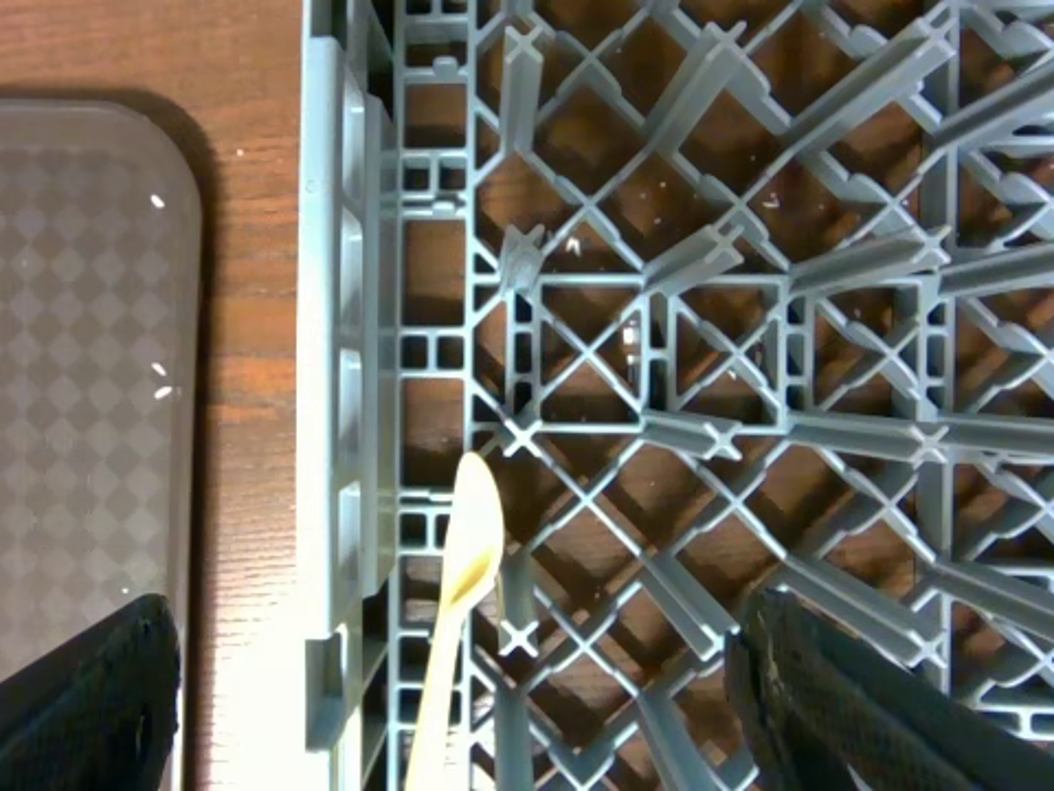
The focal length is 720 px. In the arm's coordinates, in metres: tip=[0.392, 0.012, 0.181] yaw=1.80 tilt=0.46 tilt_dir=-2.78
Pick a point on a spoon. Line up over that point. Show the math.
Spoon: at (473, 559)
Going straight down, the gripper lands at: (474, 505)
Offset right in the image ≈ 0.000 m
Offset up in the image ≈ -0.019 m
Image right, in the arm's axes = (cos(yaw), sin(yaw)) = (cos(1.80), sin(1.80)) = (-0.227, 0.974)
Image up, in the arm's axes = (-sin(yaw), cos(yaw)) = (-0.974, -0.227)
Move = offset right · image right + offset up · image up = 0.000 · (-0.227, 0.974) + (-0.019) · (-0.974, -0.227) = (0.019, 0.004) m
Target = tip + move = (0.392, 0.012) + (0.019, 0.004) = (0.411, 0.016) m
Length of the move = √(0.019² + 0.004²) = 0.019 m
Lined up before the move (within 0.02 m)? 0.019 < 0.02, so yes
